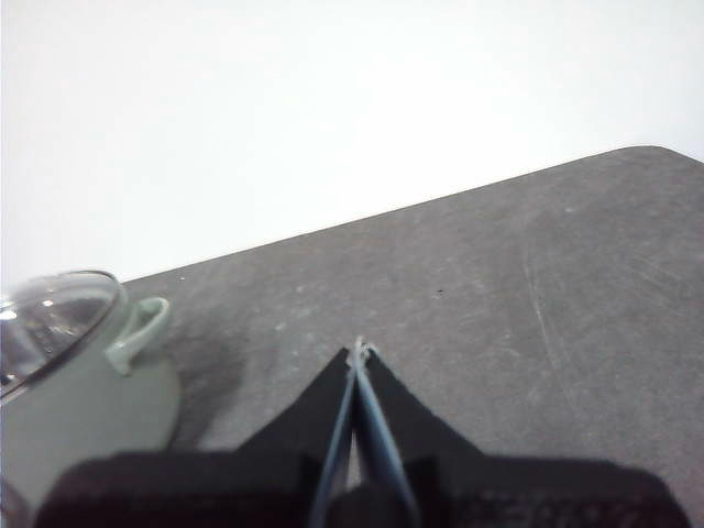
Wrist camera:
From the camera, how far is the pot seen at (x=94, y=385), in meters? About 0.348m from the camera.
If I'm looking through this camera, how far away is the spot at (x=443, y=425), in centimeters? The depth is 8.8cm.
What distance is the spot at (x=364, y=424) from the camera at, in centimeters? Roughly 10.3cm from the viewpoint.
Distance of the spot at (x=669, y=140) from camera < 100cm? yep
